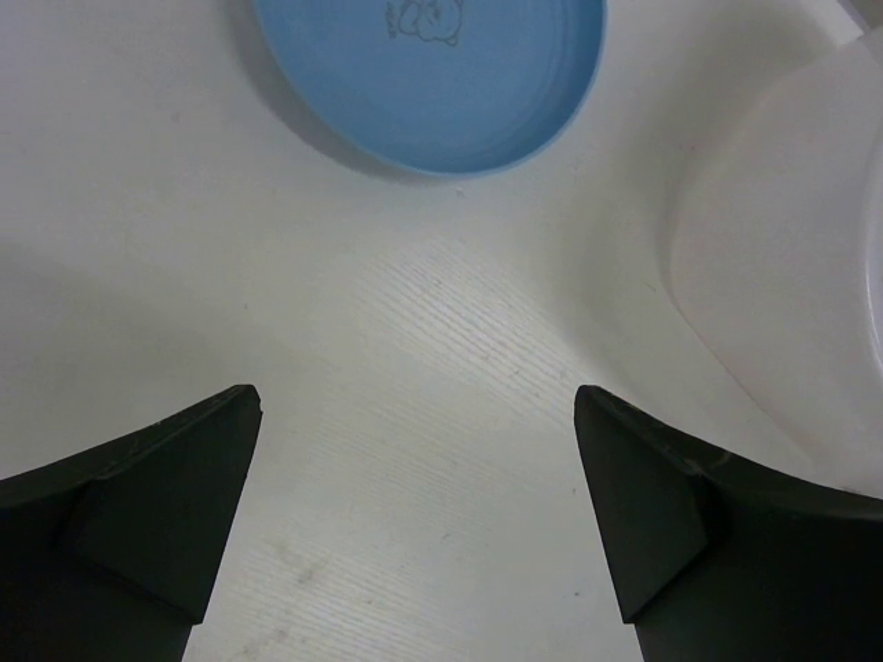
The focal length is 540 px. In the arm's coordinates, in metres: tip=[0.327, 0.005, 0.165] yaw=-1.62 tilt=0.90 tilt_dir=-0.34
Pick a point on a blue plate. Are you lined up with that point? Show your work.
Blue plate: at (439, 86)
Spot straight below the gripper: (340, 358)
Error right in the image ≈ 0.057 m
Error up in the image ≈ 0.152 m
Image right, in the arm's axes = (cos(yaw), sin(yaw)) = (cos(-1.62), sin(-1.62)) = (-0.049, -0.999)
Image up, in the arm's axes = (-sin(yaw), cos(yaw)) = (0.999, -0.049)
Move = error right × image right + error up × image up = 0.057 × (-0.049, -0.999) + 0.152 × (0.999, -0.049) = (0.149, -0.064) m
New position = tip + move = (0.327, 0.005) + (0.149, -0.064) = (0.476, -0.059) m
Length of the move = √(0.149² + (-0.064)²) = 0.162 m
Lined up (within 0.02 m)? 0.162 ≥ 0.02, so no
